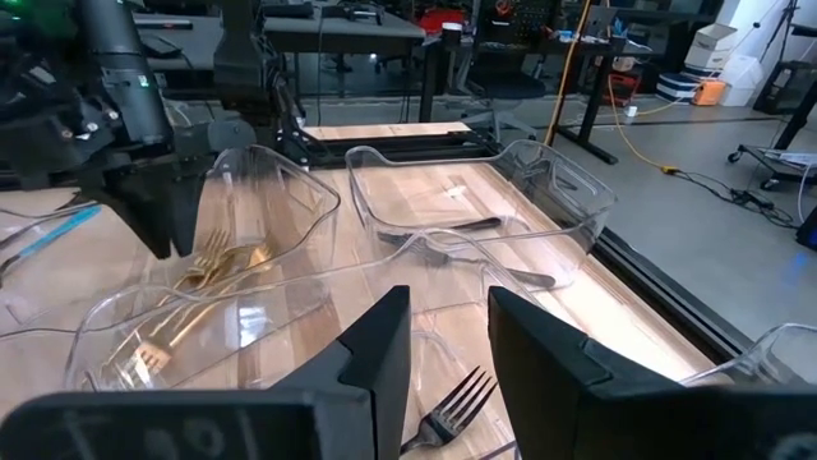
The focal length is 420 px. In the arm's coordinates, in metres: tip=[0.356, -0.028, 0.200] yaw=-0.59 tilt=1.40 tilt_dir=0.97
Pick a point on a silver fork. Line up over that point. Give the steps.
Silver fork: at (449, 403)
Where the gripper would land: below the image
Gap right in the image ≈ 0.030 m
Gap up in the image ≈ 0.120 m
Image right, in the arm's axes = (cos(yaw), sin(yaw)) = (cos(-0.59), sin(-0.59)) = (0.831, -0.556)
Image up, in the arm's axes = (-sin(yaw), cos(yaw)) = (0.556, 0.831)
Move = gap right × image right + gap up × image up = 0.030 × (0.831, -0.556) + 0.120 × (0.556, 0.831) = (0.092, 0.083) m
Target = tip + move = (0.356, -0.028) + (0.092, 0.083) = (0.448, 0.055) m
Length of the move = √(0.092² + 0.083²) = 0.124 m
Already lined up (within 0.02 m)? 0.124 ≥ 0.02, so no
